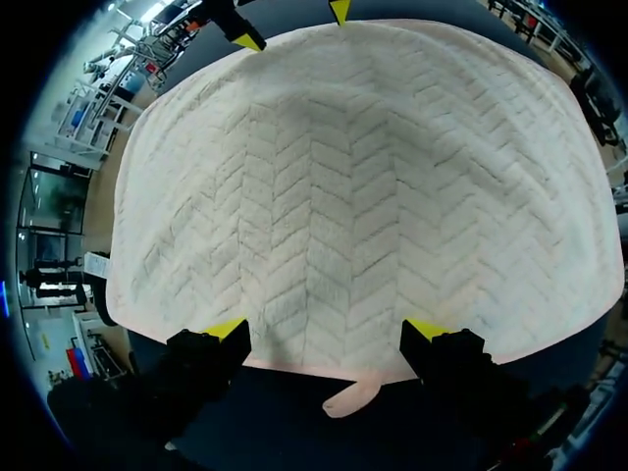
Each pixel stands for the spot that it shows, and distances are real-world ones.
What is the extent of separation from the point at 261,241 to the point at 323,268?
4.3 centimetres

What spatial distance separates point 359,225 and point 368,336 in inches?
2.53

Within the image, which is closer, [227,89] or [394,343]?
[394,343]

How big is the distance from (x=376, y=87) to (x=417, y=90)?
0.030 meters

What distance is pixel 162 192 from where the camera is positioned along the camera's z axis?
152 mm

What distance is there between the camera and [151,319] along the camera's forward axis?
0.145 m

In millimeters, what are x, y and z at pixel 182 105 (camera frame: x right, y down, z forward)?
(-164, -161, 161)

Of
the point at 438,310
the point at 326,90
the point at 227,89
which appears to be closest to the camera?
the point at 438,310

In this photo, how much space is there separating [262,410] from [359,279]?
0.127m

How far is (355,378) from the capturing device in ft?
0.358

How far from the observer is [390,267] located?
109 millimetres

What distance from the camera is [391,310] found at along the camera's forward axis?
108mm

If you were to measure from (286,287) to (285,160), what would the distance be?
0.267 feet

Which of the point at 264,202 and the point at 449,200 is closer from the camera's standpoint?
the point at 449,200

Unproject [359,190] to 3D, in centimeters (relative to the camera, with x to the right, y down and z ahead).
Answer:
(2.1, -3.0, 11.6)

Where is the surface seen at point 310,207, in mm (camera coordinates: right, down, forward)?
(-7, -21, 122)

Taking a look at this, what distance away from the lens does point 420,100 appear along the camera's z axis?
107 mm

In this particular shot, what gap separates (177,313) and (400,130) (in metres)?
0.219

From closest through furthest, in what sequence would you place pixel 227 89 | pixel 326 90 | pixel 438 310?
1. pixel 438 310
2. pixel 326 90
3. pixel 227 89

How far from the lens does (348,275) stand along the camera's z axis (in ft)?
0.376

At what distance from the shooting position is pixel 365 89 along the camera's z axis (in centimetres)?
11.5

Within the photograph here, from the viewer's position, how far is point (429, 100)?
0.346 ft

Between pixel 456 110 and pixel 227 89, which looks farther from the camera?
pixel 227 89
